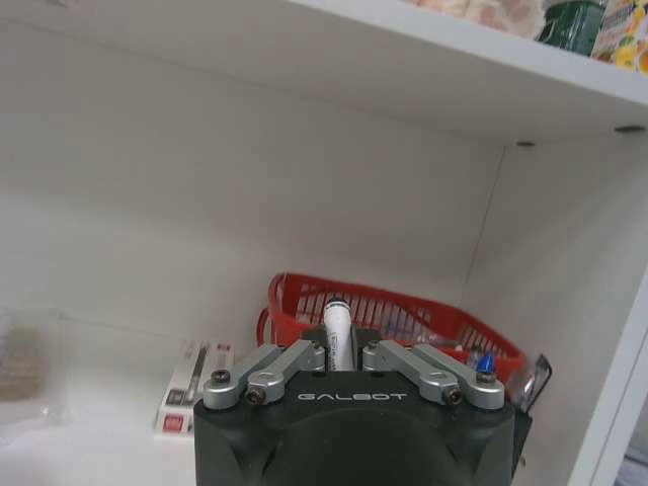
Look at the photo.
What's the z-distance of point (141, 134) from the camera? Use cm.

Point (141, 134) is at a depth of 45.4 centimetres.

How far back from the lens is point (66, 444)? Use cm.

The camera is separated from point (66, 444) by 29.1 centimetres.

Tell me which of point (533, 372) and point (511, 155) sits nearer to the lens.

Of point (533, 372) and point (511, 155), the shallower in depth is point (533, 372).

How far from point (66, 444) is point (533, 372)? Use cm.

Point (533, 372) and point (66, 444) sit about 34.0 centimetres from each other.

